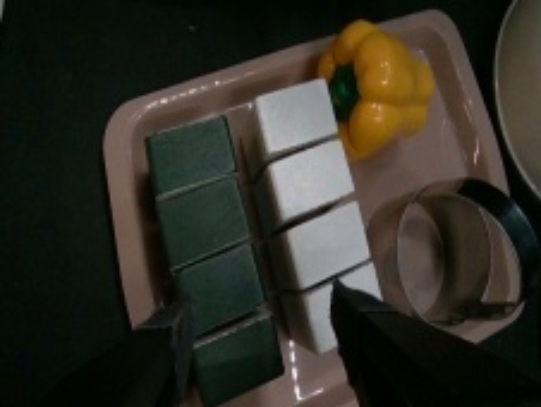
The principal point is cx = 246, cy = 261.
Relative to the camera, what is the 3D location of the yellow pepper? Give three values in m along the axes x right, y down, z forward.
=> (0.057, -0.054, 0.158)
